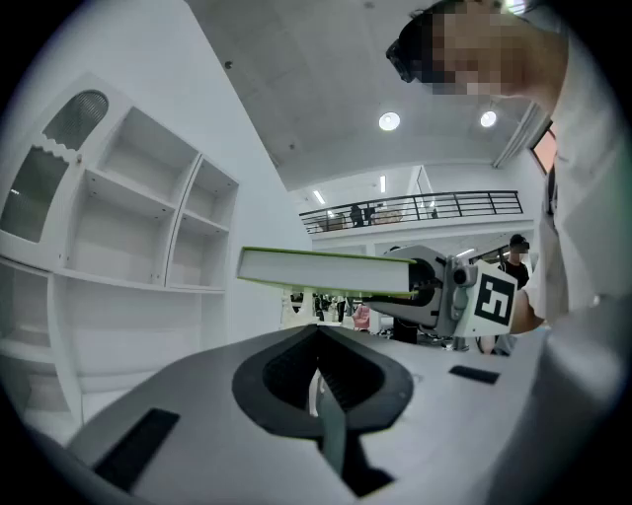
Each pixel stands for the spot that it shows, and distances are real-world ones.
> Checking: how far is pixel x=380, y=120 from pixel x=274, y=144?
324 cm
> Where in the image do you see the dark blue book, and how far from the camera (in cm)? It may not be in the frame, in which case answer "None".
None
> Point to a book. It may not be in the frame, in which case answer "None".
x=325, y=268
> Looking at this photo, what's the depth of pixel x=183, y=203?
48 cm
